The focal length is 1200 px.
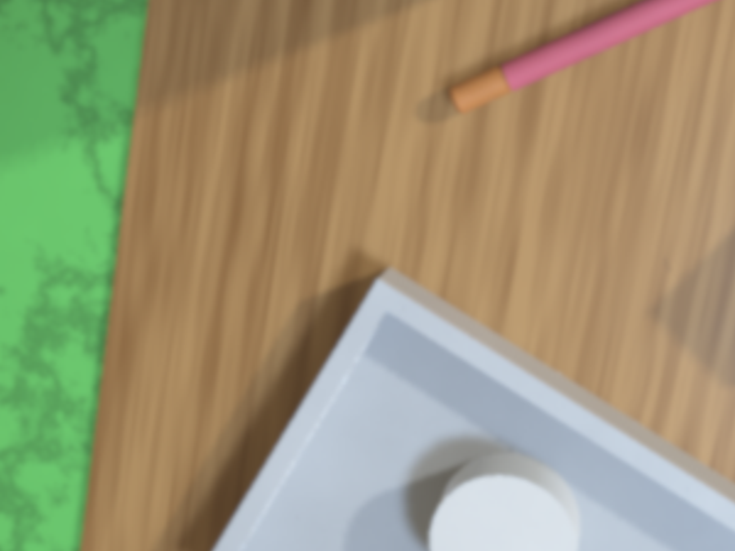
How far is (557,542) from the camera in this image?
296mm

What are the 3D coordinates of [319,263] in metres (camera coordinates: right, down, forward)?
(-0.012, -0.003, 0.316)

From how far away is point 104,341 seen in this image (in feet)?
1.10

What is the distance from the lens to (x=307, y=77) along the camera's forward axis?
1.007 ft

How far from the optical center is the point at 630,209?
29.6 cm

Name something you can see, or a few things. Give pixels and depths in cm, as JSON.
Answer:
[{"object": "cap", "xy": [505, 535], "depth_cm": 29.8}]

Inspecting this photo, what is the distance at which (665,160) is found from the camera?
29.2 cm

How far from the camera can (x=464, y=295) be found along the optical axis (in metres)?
0.31

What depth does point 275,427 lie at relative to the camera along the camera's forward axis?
327 millimetres

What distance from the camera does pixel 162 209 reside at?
0.32m
